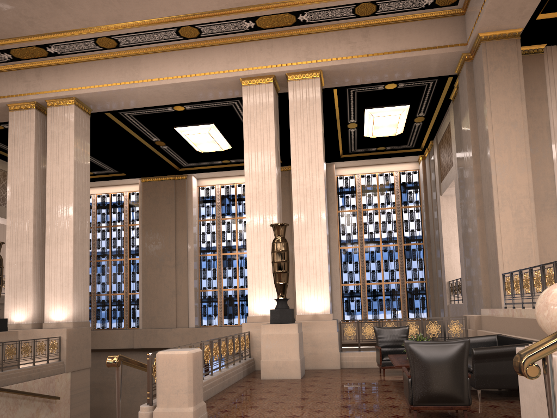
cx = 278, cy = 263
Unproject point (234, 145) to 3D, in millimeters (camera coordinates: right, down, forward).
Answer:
(-1408, -3805, 15405)

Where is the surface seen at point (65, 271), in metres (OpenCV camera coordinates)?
(-4.87, 0.17, 10.95)

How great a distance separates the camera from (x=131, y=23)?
10061 millimetres

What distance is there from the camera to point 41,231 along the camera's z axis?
11.5 m

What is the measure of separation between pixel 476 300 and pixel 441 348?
5669 millimetres

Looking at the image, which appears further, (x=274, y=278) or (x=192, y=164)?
(x=192, y=164)

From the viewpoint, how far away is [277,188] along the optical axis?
10.5m

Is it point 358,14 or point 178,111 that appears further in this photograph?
point 178,111

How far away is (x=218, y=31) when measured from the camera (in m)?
10.4

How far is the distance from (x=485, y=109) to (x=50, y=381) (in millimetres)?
10221

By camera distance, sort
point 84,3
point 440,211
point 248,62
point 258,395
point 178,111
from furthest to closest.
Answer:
point 440,211 → point 178,111 → point 248,62 → point 84,3 → point 258,395

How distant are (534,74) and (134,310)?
1492cm

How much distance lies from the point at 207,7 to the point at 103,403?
1420 cm

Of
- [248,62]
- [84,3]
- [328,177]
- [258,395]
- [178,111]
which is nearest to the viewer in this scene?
[258,395]

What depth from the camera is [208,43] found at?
35.1 ft

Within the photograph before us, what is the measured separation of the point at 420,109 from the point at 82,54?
339 inches

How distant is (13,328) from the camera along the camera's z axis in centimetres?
1100

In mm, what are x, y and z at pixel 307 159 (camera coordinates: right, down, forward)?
(624, -2236, 10280)

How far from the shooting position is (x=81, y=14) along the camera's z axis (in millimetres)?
9762

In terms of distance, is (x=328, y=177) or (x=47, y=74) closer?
(x=47, y=74)

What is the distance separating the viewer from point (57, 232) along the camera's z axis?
11.1 meters

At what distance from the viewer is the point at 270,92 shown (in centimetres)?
1055

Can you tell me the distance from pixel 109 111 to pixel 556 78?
10.2 meters
